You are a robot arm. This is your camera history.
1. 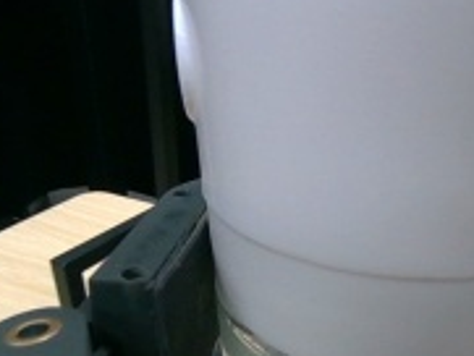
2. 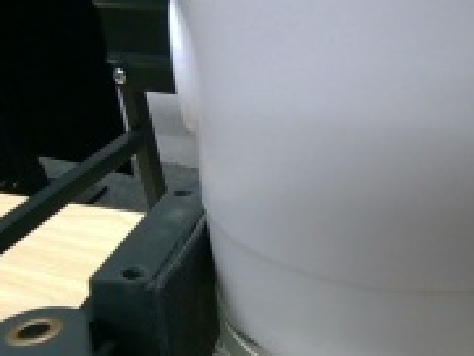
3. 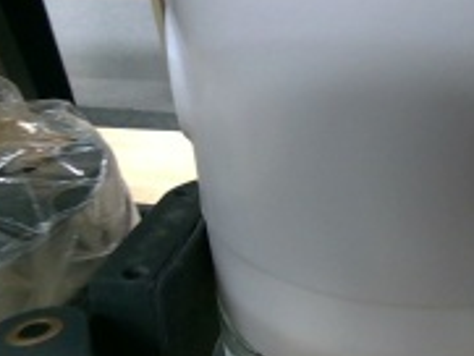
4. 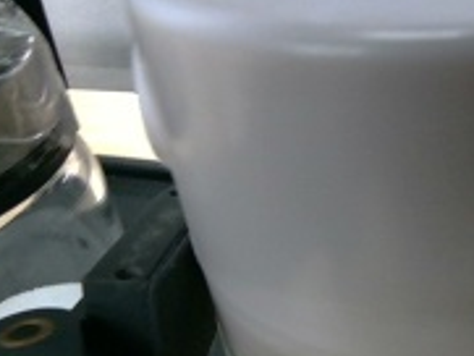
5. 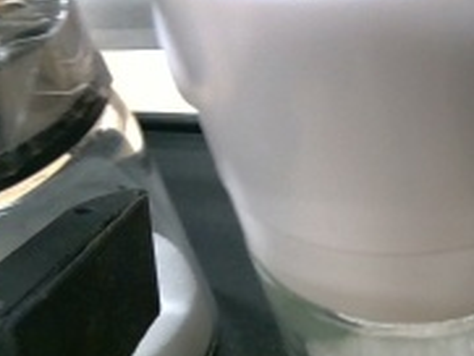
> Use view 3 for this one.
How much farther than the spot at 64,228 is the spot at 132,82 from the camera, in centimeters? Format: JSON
{"estimate_cm": 192.3}
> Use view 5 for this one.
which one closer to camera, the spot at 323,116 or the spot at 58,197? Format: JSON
{"estimate": "spot at 323,116"}
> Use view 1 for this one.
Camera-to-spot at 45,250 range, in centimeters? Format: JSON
{"estimate_cm": 59.9}
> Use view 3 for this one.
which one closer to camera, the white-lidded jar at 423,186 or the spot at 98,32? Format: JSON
{"estimate": "white-lidded jar at 423,186"}
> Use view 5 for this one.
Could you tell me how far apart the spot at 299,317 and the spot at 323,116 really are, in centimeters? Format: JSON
{"estimate_cm": 4.4}
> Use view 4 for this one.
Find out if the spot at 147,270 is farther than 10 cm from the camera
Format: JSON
{"estimate": false}
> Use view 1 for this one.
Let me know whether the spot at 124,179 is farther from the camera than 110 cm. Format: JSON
{"estimate": true}
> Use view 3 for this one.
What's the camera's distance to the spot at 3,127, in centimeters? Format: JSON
{"estimate_cm": 11.8}
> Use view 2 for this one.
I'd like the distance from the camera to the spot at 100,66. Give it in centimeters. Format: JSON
{"estimate_cm": 133.4}
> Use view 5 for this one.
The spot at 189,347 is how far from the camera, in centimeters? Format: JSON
{"estimate_cm": 16.1}
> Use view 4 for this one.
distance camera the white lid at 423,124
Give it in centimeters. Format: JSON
{"estimate_cm": 3.3}
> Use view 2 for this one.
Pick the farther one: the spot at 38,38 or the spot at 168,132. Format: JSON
{"estimate": "spot at 168,132"}
